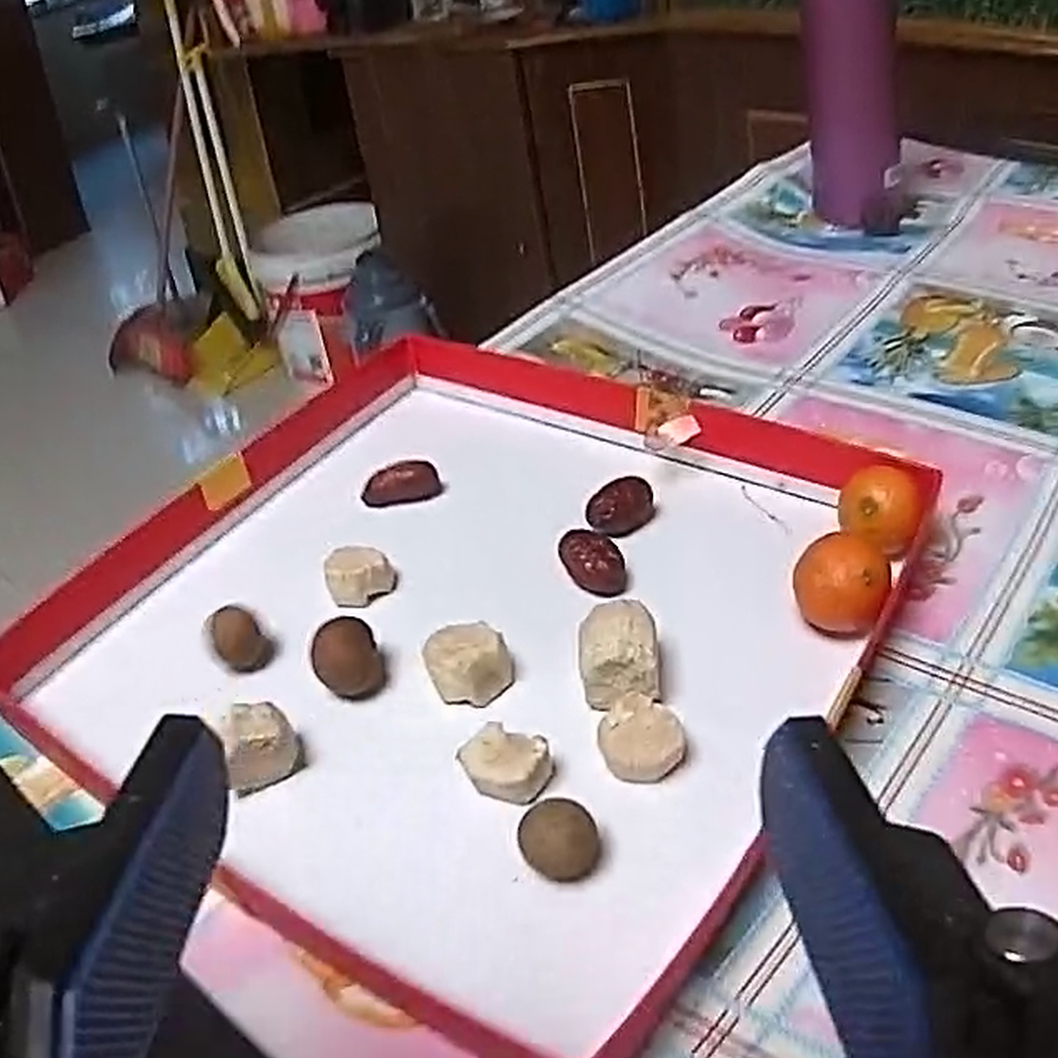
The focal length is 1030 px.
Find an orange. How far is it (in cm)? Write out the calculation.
Position in the image: (843, 583)
Edge pixels: (820, 633), (861, 534)
Apparent span = √((861 - 820)² + (633 - 534)²) = 107 px
Real span ≈ 3.4 cm
Depth = focal length × real span / apparent span = 1030 × 3.4 / 107 = 32.7 cm
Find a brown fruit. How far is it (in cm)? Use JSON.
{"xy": [560, 842], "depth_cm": 25.6}
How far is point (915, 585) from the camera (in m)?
0.35
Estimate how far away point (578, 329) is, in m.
0.53
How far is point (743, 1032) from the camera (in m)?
0.22
